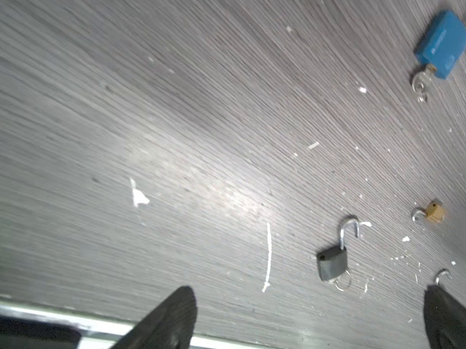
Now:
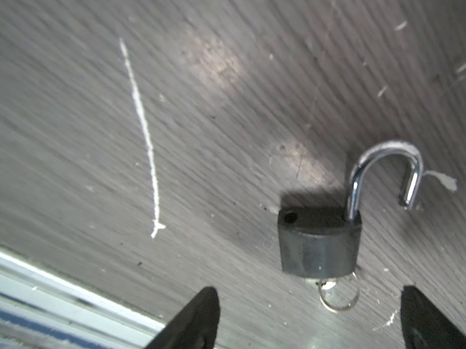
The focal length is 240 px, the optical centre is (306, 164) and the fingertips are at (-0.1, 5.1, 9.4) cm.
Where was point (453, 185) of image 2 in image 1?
[369, 224]
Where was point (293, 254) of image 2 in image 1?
[326, 271]
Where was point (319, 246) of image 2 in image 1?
[334, 264]
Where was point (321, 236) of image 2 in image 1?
[335, 260]
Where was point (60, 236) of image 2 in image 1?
[219, 310]
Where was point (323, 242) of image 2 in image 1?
[336, 262]
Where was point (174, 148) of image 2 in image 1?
[278, 249]
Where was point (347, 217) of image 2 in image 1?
[341, 248]
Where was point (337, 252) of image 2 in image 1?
[340, 264]
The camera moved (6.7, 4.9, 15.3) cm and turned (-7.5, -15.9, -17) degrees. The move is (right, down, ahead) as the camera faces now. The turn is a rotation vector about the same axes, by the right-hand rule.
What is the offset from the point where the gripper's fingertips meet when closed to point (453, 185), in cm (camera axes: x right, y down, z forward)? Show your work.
In image 1: (369, 224)
Lens distortion: small, but non-square pixels can throw off triangulation
Depth ≈ 9.0 cm
Right of the camera = (x − centre x) × depth ÷ focal length = (453 − 306) × 9.0 ÷ 240 = 5.5 cm
Down from the camera = (y − centre y) × depth ÷ focal length = (185 − 164) × 9.0 ÷ 240 = 0.8 cm
Offset = (right, down, depth) − fingertips = (5.5, 0.8, 9.0) − (-0.1, 5.1, 9.4) = (5.6, -4.3, -0.4) cm
Between the fingers? no
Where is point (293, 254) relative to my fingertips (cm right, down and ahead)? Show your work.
In image 1: (326, 271)
Lens distortion: small
Corrected for the turn = (326, 271) rotated by (7.5, 15.9, 17) degrees = (364, 250)
Shift in x = 364 − 293 = 71 px
Pixels from centre = 364 − 306 = 58 px
Depth = (focal length × move right − pixels from centre × move ahead) ÷ shift = (240 × 6.7 − 58 × 15.3) ÷ 71 = (1608 − 887.4) ÷ 71 = 720.6 ÷ 71 = 10.1 cm
Right of the camera ≈ -0.6 cm
Down from the camera ≈ 3.6 cm
Offset = (right, down, depth) − fingertips = (-0.6, 3.6, 10.1) − (-0.1, 5.1, 9.4) = (-0.5, -1.5, 0.7) cm
Between the fingers? maybe
